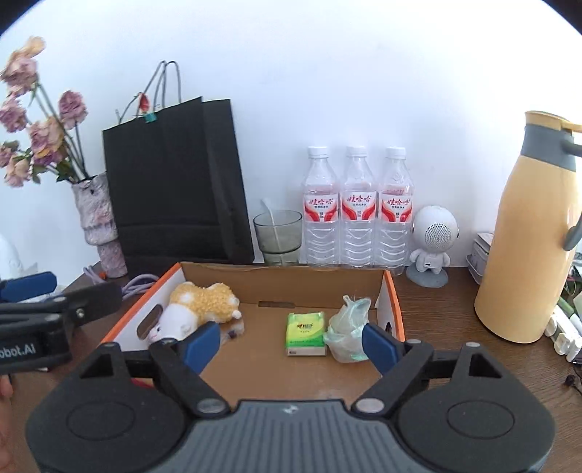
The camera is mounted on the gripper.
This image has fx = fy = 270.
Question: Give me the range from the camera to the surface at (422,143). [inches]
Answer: ~15.5 inches

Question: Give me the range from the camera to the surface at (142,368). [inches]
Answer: ~3.2 inches

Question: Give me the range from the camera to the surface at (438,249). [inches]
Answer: ~16.2 inches

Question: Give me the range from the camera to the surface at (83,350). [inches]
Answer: ~13.1 inches

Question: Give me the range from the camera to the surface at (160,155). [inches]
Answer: ~15.0 inches

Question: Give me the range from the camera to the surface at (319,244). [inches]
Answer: ~18.3 inches

